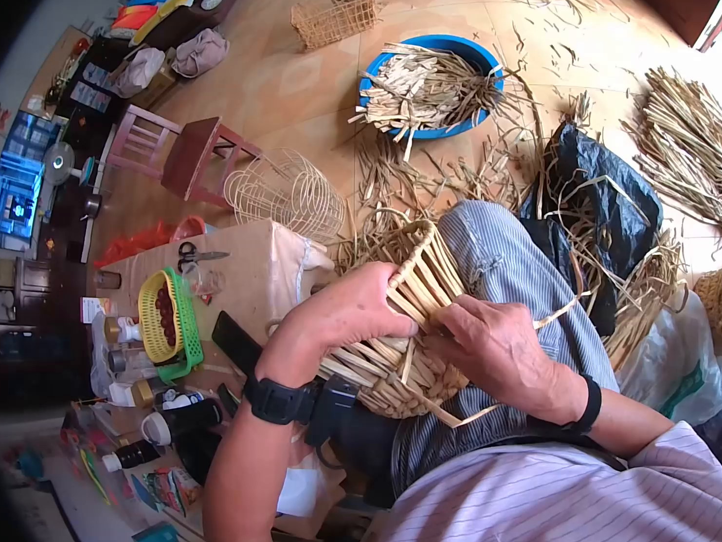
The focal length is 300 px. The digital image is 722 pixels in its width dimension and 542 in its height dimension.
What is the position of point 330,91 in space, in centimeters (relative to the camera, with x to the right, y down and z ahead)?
(-15.0, -74.0, 107.8)

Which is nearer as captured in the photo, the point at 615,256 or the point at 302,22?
the point at 615,256

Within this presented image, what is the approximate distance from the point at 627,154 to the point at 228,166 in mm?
1456

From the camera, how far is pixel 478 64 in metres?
0.770

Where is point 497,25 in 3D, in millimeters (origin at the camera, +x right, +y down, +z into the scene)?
(518, -1043, 830)

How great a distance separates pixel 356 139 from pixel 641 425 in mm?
1093

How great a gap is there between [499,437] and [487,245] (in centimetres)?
25.9

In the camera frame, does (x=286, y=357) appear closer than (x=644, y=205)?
Yes

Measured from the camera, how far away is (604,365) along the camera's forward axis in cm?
31.4

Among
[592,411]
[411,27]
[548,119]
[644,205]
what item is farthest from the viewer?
[411,27]

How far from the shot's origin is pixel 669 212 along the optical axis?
1.837 feet

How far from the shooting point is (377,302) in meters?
0.264

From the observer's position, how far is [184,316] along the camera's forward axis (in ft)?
1.909

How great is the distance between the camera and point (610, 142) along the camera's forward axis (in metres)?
0.664

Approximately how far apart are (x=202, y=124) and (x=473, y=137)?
96.1cm

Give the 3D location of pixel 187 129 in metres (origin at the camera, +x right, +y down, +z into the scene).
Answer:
(-0.712, -0.549, 0.944)

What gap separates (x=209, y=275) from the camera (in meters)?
0.591

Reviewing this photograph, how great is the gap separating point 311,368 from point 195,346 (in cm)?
48.5

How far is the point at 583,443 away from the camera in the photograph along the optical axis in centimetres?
24.3

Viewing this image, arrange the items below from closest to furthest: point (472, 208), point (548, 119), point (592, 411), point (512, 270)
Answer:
point (592, 411), point (512, 270), point (472, 208), point (548, 119)

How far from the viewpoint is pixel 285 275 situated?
0.591 meters

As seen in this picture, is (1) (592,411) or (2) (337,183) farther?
(2) (337,183)

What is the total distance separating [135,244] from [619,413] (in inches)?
65.65
